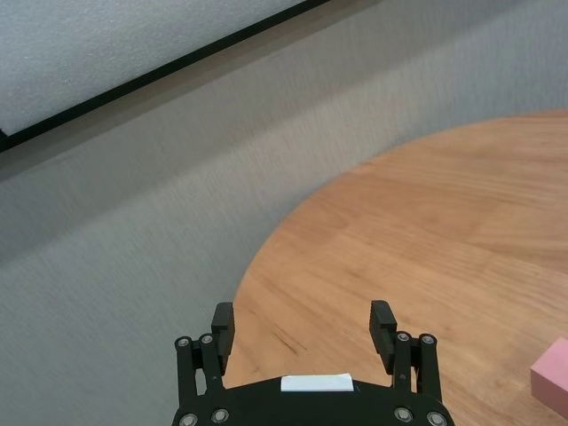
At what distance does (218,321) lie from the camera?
15.8 cm

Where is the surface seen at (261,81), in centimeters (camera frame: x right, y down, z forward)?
(-2.5, -18.2, 46.8)

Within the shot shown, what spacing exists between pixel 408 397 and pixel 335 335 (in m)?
0.221

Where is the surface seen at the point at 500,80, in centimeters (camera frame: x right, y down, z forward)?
(39.1, -24.1, 61.0)

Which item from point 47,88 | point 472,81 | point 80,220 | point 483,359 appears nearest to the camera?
point 483,359

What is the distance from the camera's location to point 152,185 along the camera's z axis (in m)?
0.468

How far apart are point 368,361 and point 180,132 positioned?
1.151 feet

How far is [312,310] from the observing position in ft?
1.146

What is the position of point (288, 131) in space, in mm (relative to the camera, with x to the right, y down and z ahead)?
(13, -124, 509)

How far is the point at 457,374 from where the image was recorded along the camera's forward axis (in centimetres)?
24.7

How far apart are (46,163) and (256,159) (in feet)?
0.862

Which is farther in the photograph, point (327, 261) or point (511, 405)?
point (327, 261)

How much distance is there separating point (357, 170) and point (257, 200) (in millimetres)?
166

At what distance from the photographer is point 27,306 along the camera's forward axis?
46.6cm

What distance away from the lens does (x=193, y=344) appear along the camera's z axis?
0.477 ft

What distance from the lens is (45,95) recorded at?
37.2 centimetres

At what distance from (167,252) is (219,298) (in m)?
0.122

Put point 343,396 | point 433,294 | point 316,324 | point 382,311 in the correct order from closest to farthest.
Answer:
1. point 343,396
2. point 382,311
3. point 433,294
4. point 316,324

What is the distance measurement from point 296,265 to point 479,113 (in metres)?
0.466

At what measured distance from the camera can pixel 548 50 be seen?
24.44 inches

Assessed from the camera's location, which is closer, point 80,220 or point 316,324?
point 316,324

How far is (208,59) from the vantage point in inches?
17.06

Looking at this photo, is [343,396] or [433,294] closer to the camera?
[343,396]
